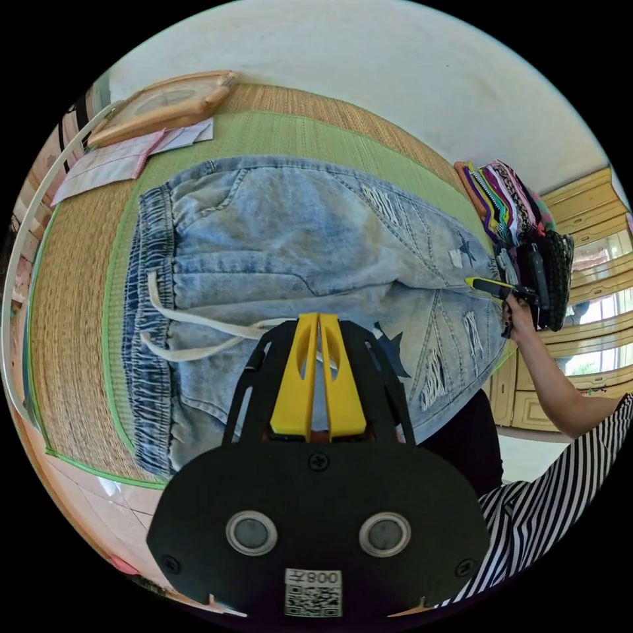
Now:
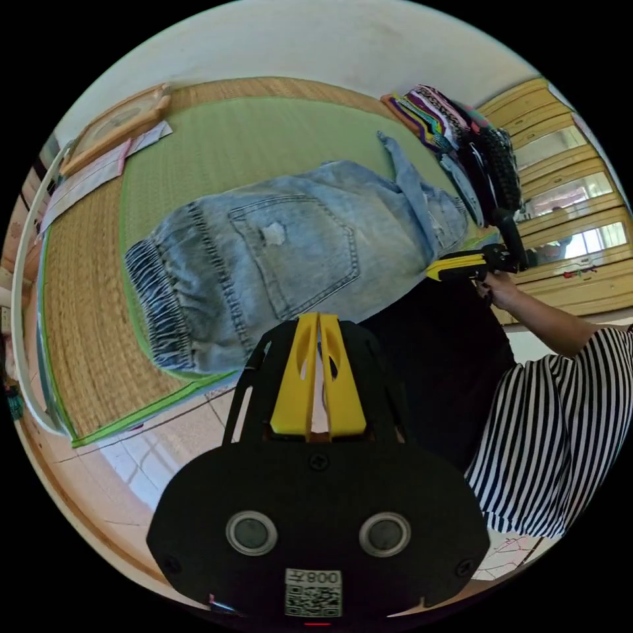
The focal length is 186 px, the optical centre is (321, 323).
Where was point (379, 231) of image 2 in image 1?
[420, 372]
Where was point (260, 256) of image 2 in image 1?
hidden
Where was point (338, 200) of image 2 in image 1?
[389, 326]
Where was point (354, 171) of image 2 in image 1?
[420, 280]
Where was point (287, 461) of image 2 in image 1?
on the gripper
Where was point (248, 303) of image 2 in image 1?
hidden
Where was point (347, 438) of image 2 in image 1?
on the gripper
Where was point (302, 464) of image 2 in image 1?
on the gripper
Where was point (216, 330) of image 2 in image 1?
hidden
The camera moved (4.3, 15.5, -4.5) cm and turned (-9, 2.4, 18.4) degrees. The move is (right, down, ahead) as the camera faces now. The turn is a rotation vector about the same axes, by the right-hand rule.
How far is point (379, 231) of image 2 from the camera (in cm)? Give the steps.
Same point in image 1: (420, 372)
Lens distortion: too large to triangulate
Estimated depth ≈ 31.3 cm
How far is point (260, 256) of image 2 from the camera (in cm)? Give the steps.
Same point in image 1: hidden, so can't triangulate
Estimated depth ≈ 22.7 cm
